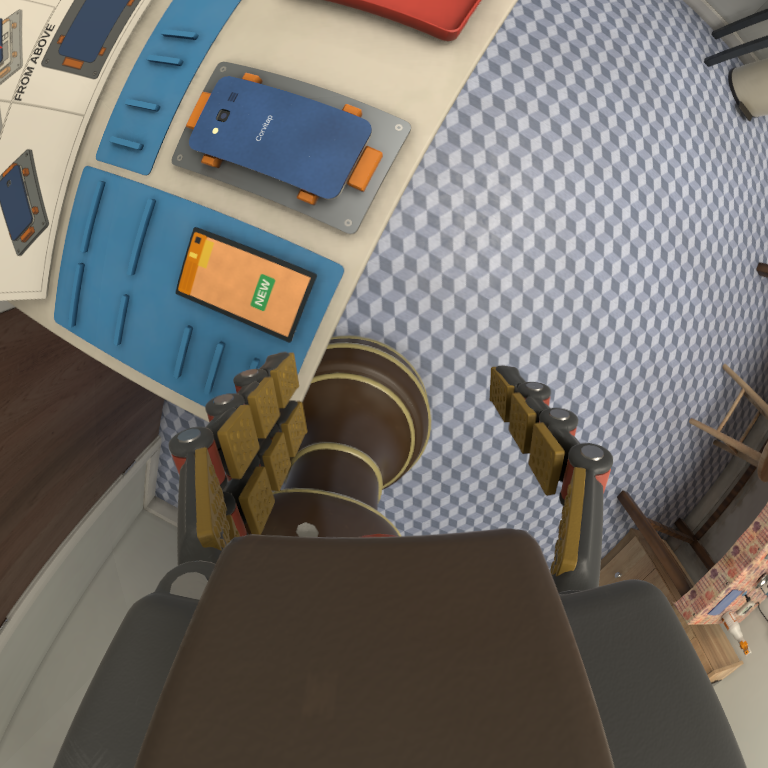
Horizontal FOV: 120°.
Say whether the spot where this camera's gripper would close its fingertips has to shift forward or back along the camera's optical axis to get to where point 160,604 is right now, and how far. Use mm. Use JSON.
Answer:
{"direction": "back", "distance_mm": 125}

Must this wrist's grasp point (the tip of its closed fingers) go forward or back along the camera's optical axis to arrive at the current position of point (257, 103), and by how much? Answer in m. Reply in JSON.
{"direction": "forward", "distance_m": 0.043}

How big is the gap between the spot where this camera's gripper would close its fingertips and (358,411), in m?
0.816

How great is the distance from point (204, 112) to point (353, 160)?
0.134 meters

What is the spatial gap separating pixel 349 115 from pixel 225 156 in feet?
0.328

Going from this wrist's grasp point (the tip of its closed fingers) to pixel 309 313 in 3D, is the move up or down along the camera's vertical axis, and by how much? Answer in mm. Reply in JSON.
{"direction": "up", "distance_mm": 67}

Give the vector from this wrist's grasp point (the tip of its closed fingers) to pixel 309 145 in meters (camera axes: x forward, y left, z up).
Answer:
(0.059, 0.060, 0.183)

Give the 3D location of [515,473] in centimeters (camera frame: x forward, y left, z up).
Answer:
(139.4, -53.2, -36.2)

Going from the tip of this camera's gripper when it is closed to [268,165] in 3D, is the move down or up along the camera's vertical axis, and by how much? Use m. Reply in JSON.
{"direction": "up", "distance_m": 0.171}

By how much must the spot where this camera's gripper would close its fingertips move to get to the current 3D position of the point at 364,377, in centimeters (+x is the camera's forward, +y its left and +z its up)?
(85.1, 5.9, 2.6)

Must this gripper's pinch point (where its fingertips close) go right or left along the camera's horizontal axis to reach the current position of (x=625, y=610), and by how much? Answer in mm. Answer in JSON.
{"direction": "right", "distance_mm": 29}

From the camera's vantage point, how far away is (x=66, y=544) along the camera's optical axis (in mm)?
752

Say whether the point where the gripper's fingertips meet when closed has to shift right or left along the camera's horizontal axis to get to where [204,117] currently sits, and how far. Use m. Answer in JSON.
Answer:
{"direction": "left", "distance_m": 0.148}

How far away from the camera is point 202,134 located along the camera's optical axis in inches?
8.66

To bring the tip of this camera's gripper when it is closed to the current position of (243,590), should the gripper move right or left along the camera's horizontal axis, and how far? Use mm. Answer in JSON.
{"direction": "left", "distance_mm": 17}

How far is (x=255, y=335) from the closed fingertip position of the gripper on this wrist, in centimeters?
19.4

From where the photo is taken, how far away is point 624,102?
2.690ft

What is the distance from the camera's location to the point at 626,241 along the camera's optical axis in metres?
1.025

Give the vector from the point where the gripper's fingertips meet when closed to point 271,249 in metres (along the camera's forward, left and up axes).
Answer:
(0.115, 0.099, 0.120)

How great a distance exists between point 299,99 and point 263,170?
63 mm
